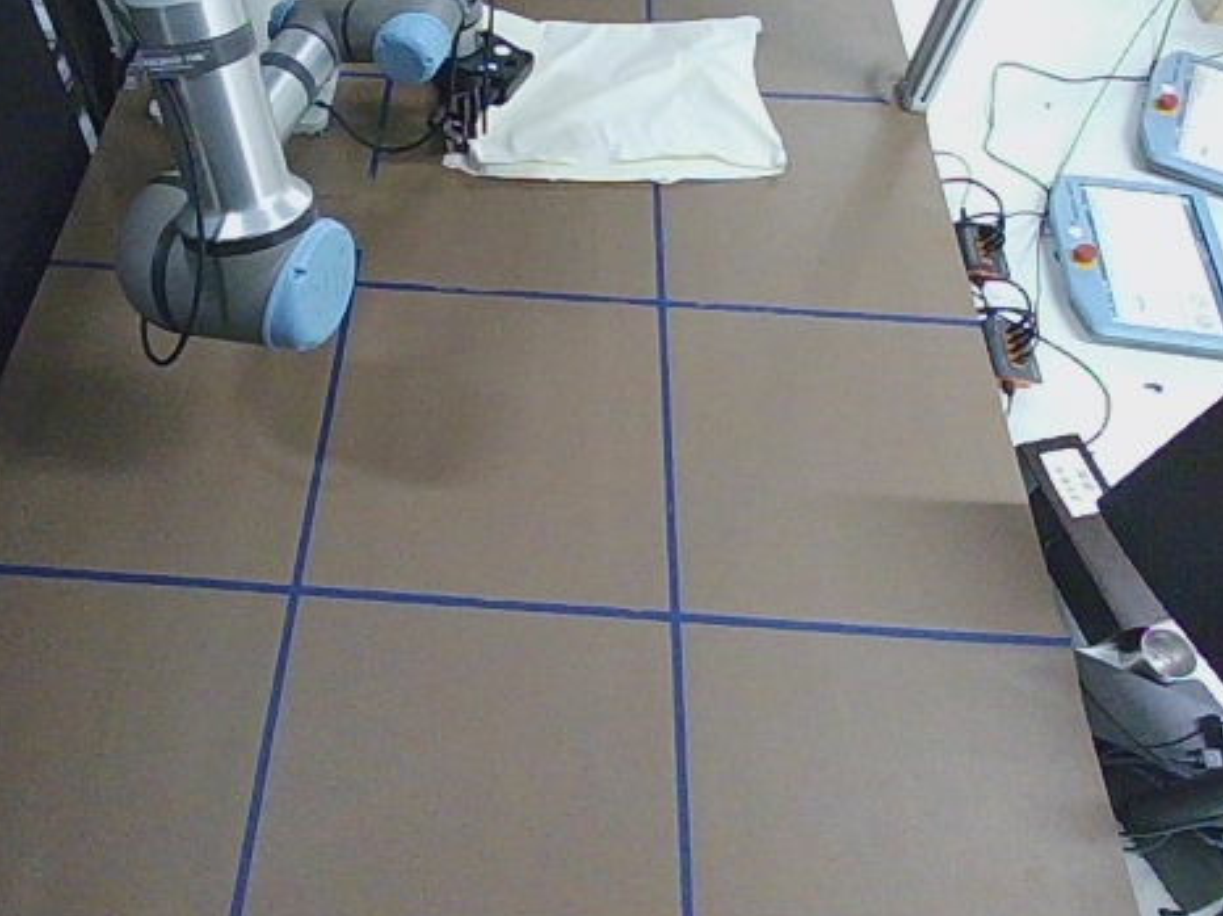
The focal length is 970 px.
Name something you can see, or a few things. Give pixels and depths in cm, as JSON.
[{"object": "black power strip", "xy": [1011, 337], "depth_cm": 128.3}, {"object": "shiny metal cylinder", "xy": [1163, 652], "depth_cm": 106.4}]
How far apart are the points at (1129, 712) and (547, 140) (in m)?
0.963
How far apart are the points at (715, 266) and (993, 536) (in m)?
0.452
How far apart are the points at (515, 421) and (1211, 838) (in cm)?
80.9
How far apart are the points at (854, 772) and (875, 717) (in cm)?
5.9
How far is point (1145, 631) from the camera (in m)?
1.049
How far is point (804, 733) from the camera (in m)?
0.940
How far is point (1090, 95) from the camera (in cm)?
160.0
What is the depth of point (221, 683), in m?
0.965
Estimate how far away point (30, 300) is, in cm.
125.2
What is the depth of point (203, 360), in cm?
118.6
